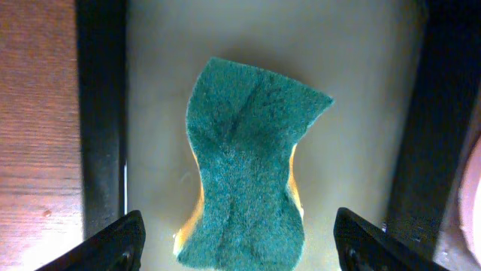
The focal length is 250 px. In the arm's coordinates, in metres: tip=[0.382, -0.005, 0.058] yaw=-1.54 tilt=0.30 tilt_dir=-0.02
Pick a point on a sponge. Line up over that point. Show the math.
Sponge: pixel (254, 110)
Where the gripper would land: (238, 188)
Gap right in the picture ≈ 0.008 m
Gap up in the picture ≈ 0.042 m
Picture right, in the arm's axes = (cos(yaw), sin(yaw)) = (cos(-1.54), sin(-1.54)) = (0.031, -1.000)
Picture up, in the arm's axes = (-sin(yaw), cos(yaw)) = (1.000, 0.031)
Move = gap right × picture right + gap up × picture up = 0.008 × (0.031, -1.000) + 0.042 × (1.000, 0.031) = (0.042, -0.007) m
Goal = tip + move = (0.382, -0.005) + (0.042, -0.007) = (0.424, -0.012) m
Length of the move = √(0.042² + (-0.007)²) = 0.043 m
Already lined up (within 0.02 m)? 0.043 ≥ 0.02, so no
